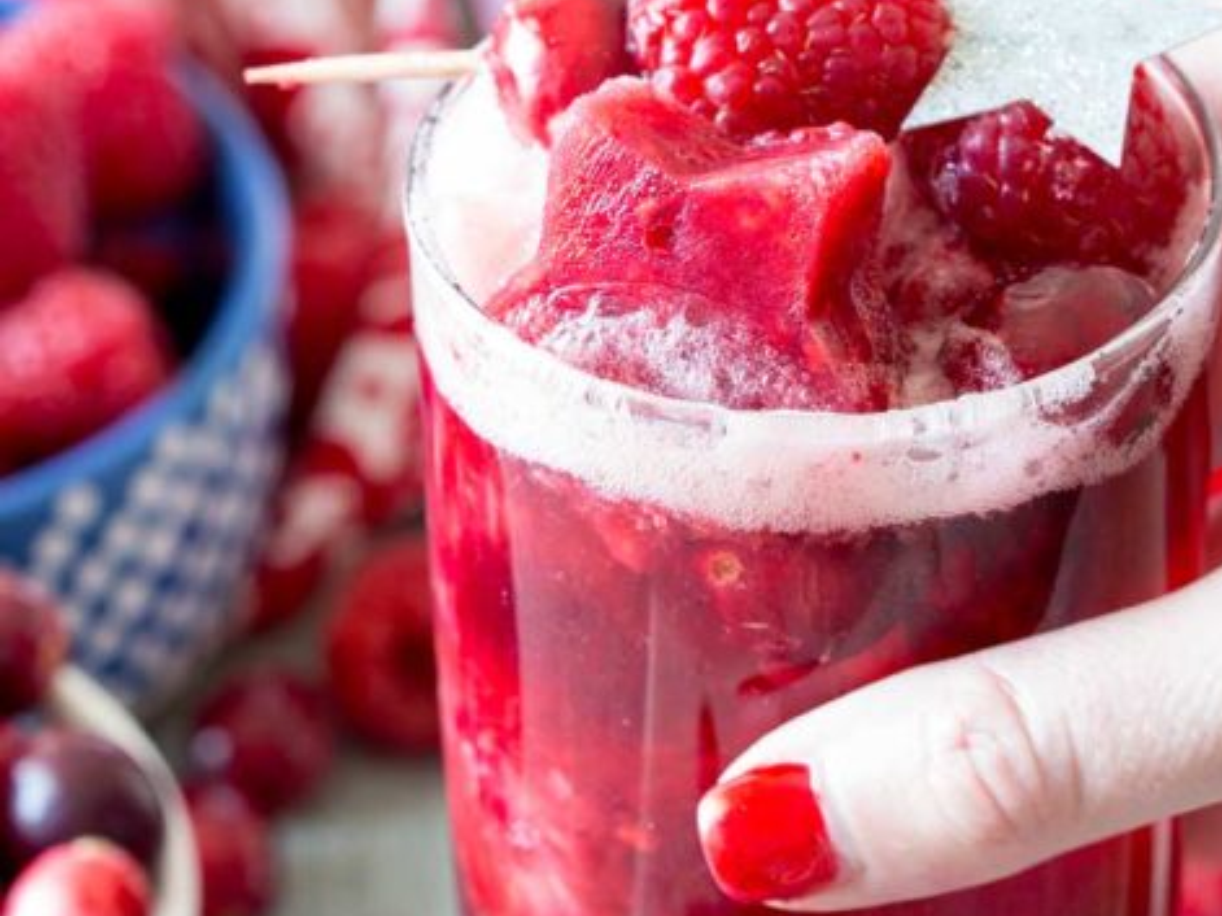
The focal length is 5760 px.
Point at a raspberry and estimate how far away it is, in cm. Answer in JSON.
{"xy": [787, 32], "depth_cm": 48.7}
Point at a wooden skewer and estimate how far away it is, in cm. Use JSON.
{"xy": [367, 66], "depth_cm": 49.5}
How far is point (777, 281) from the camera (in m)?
0.471
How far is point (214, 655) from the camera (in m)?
0.720
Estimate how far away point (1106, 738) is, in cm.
47.6
